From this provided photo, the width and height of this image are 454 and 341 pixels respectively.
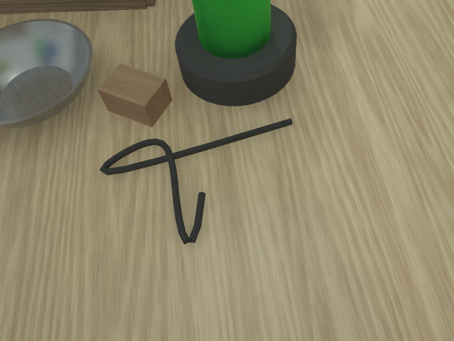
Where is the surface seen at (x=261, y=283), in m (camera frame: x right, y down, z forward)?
(0.021, 0.070, 0.269)

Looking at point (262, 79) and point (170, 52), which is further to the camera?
point (170, 52)

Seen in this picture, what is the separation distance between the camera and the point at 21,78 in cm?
38.5

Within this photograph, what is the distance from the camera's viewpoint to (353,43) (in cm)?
37.6

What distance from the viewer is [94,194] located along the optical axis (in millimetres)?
316

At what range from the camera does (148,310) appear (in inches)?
10.49

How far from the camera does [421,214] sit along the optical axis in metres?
0.284

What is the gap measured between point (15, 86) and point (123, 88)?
0.375 ft

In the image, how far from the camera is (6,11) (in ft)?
1.453

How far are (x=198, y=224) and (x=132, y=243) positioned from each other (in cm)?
4.7

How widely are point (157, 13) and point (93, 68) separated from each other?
87mm

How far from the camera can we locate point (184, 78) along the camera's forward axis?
35.3cm

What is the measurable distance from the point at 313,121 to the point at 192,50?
10.9cm

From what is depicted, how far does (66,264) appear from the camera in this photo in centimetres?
28.8

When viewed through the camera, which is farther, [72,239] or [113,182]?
[113,182]

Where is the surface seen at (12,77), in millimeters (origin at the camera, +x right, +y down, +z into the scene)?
(-191, -83, 385)

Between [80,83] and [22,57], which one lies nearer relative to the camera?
[80,83]
